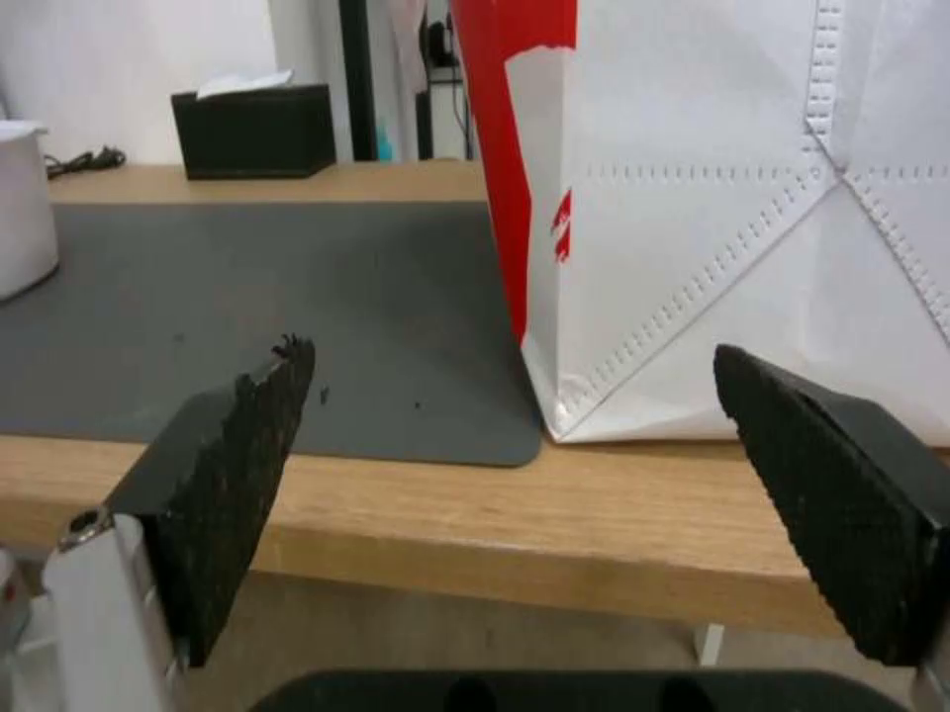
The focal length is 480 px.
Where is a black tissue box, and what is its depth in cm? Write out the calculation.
Location: (268, 132)
Opposite edges: (179, 138), (332, 129)
Size in the image = √((332 − 179)² + (138 − 129)²) = 153 px
Actual size ≈ 22.7 cm
Depth = focal length × actual size / size in the image = 480 × 22.7 / 153 = 71.2 cm
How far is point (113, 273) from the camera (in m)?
0.450
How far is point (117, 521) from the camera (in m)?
0.073
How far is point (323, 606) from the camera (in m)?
1.169
